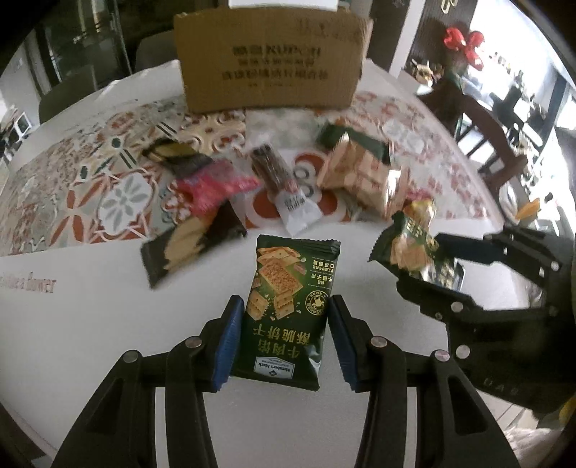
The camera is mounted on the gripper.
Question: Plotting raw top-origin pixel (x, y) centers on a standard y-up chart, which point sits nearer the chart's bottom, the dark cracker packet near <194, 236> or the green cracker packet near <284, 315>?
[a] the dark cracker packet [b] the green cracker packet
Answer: [a] the dark cracker packet

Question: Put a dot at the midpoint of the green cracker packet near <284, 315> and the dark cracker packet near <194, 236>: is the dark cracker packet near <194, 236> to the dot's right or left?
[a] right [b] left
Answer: [b] left

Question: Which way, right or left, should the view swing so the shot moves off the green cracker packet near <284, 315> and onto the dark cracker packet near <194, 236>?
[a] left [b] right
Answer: [a] left

